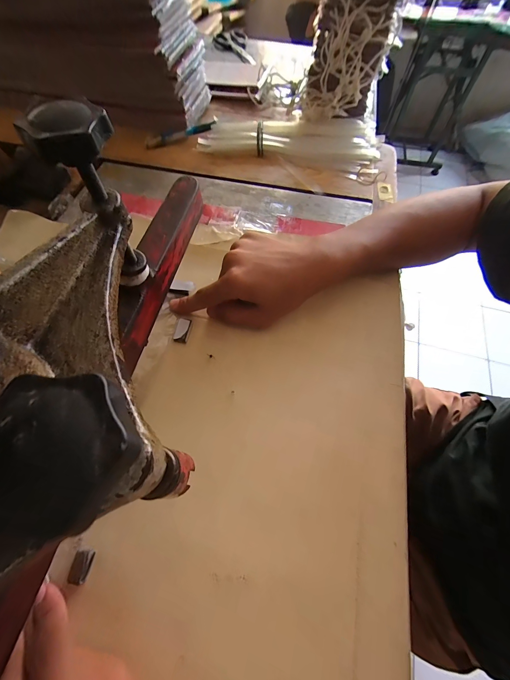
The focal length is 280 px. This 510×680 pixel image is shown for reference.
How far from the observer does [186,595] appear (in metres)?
0.20

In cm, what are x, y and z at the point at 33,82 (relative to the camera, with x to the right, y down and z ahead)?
(-38.7, -45.1, 49.6)

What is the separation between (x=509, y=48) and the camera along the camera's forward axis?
1746 mm

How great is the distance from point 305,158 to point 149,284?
15.11 inches

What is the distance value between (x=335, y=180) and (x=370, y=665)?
0.53 meters

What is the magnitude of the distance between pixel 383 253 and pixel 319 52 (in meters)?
0.40

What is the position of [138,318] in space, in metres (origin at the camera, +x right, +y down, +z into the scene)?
(-0.085, -0.016, 0.207)

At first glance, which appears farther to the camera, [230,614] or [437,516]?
[437,516]

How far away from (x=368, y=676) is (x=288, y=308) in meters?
0.27

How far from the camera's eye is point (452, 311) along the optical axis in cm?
134.7

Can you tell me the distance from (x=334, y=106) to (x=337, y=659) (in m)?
0.67

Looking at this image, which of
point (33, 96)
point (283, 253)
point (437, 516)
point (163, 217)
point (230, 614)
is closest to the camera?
point (230, 614)

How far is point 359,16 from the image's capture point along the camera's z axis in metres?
0.41

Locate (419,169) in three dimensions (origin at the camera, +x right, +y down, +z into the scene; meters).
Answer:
(1.290, -1.342, 2.230)

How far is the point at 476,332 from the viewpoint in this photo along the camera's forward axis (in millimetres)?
1378

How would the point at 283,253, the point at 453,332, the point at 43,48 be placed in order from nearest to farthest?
1. the point at 283,253
2. the point at 43,48
3. the point at 453,332

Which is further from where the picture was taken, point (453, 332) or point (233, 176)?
point (453, 332)

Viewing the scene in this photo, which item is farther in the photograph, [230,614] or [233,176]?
[233,176]

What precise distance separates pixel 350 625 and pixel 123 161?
60.8 cm

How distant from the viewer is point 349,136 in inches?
19.03

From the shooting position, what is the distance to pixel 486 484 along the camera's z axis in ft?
1.23

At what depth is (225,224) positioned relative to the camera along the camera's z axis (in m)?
0.38

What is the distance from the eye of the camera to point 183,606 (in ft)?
0.63
